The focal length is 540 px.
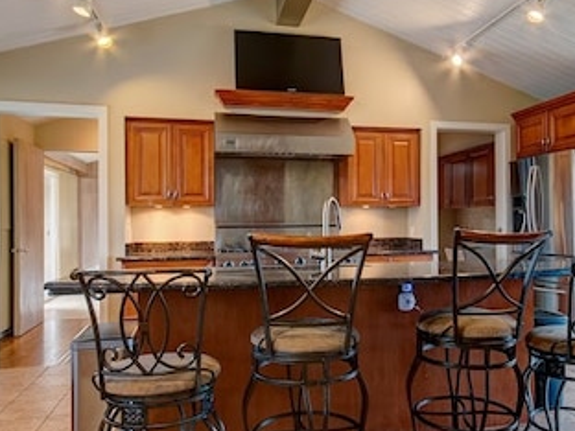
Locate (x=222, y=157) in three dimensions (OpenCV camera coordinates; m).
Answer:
(-0.61, -0.57, 5.33)

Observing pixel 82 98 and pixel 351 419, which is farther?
pixel 82 98

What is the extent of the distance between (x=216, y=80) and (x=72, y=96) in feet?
4.11

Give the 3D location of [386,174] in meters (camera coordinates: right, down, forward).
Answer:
(1.01, -0.42, 5.38)

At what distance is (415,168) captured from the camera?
214 inches

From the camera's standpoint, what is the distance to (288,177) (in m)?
5.53

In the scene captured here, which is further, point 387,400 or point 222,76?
point 222,76

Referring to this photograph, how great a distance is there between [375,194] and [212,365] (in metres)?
3.49

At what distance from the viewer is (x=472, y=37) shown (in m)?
4.91

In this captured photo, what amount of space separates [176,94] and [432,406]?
359cm

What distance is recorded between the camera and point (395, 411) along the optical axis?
282 cm

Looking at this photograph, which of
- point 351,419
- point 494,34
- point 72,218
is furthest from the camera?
point 72,218

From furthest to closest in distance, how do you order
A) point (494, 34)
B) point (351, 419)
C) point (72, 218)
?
point (72, 218) > point (494, 34) > point (351, 419)

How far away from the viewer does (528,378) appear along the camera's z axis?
9.40 ft

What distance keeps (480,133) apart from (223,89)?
118 inches

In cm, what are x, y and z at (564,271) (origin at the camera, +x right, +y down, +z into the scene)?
(139, 28, 258)

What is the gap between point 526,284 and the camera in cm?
223

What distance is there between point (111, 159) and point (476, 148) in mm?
3806

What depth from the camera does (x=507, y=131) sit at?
5.52 meters

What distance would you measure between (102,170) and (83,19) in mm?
1272

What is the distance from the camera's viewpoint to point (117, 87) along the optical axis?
16.5 feet

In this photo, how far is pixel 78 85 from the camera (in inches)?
195

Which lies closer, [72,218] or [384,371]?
[384,371]
